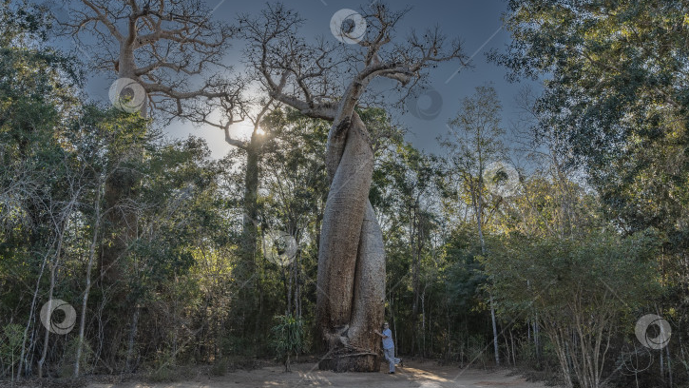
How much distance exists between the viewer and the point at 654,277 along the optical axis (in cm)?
504

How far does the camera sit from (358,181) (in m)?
10.7

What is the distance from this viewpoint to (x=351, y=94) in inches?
421

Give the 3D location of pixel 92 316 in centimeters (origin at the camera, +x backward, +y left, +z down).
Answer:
(-838, 449, 218)

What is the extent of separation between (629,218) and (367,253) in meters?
5.02

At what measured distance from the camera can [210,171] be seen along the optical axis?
42.5 feet

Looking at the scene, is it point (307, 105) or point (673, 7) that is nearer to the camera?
point (673, 7)

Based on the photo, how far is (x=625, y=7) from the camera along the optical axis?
8.35 meters

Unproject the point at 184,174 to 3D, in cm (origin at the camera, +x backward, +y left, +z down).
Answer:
(-1072, 364, -44)

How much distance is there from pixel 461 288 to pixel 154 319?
7.40m

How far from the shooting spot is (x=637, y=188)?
7.75 m

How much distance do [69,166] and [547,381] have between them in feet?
29.0

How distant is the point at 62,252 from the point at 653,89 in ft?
32.5

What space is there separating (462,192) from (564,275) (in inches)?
484

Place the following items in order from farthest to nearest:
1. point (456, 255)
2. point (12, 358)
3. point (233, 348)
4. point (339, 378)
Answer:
1. point (456, 255)
2. point (233, 348)
3. point (339, 378)
4. point (12, 358)

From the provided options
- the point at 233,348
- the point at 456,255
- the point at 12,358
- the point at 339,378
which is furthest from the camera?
the point at 456,255

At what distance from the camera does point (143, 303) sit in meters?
8.51

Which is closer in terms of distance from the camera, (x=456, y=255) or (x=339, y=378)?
(x=339, y=378)

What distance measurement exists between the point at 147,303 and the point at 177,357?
1.39 meters

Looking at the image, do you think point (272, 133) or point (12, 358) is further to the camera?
point (272, 133)

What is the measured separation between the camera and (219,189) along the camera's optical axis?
13.6 m

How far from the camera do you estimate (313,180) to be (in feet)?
47.3

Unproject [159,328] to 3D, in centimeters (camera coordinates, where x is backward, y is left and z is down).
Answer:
(-906, 356, 258)
